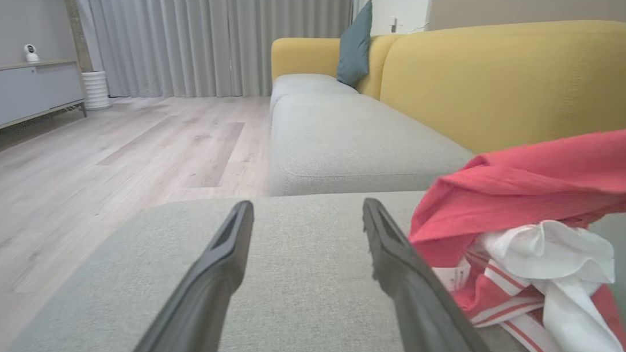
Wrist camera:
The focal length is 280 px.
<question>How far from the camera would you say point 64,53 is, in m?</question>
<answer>2.62 m</answer>
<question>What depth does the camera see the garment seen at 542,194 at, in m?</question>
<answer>0.21 m</answer>
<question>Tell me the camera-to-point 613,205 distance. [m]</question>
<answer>0.21 m</answer>
